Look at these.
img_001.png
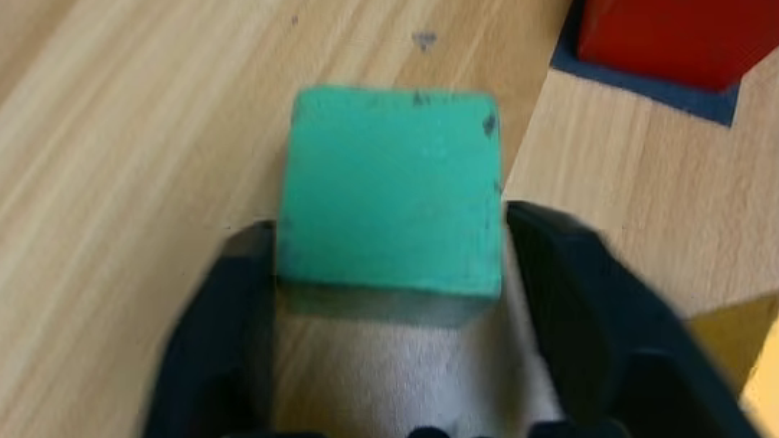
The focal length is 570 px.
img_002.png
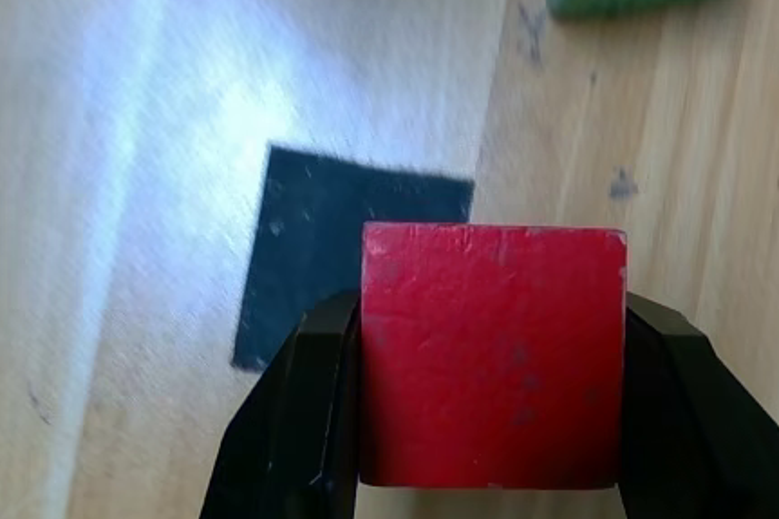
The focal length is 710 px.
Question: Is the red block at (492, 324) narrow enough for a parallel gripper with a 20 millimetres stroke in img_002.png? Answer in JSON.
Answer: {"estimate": false}

